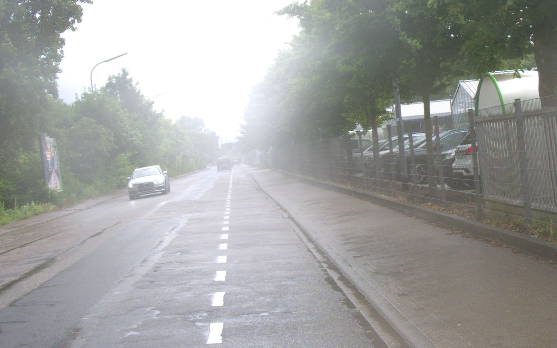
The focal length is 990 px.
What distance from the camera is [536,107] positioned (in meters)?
11.6

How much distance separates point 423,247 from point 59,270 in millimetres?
5348

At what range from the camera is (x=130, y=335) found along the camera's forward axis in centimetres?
872

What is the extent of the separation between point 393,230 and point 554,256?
607 centimetres

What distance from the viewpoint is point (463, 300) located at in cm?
931

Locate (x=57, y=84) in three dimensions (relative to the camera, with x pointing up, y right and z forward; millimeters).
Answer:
(3891, -9974, 45210)

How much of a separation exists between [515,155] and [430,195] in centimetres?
529

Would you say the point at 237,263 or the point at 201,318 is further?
the point at 237,263

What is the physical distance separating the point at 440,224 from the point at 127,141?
5246 centimetres

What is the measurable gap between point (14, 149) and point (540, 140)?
36923 millimetres

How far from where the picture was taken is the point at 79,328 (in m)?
9.42

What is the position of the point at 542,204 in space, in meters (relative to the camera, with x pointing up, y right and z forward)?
(-0.42, 3.36, 12.56)

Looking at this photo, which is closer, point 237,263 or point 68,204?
point 237,263

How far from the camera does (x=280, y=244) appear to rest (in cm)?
1673

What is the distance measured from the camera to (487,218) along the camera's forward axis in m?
14.7

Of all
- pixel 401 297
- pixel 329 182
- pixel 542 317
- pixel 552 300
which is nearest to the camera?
pixel 542 317

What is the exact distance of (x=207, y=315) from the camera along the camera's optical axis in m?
9.59

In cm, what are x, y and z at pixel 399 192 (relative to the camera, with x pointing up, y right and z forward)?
(-51, 278, 2258)

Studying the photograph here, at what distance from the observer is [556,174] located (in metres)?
11.9

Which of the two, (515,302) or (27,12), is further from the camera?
(27,12)

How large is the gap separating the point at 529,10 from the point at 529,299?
4.55m

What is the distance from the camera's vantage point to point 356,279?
38.2ft

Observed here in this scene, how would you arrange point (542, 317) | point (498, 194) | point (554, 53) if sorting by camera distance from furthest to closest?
point (498, 194) → point (554, 53) → point (542, 317)
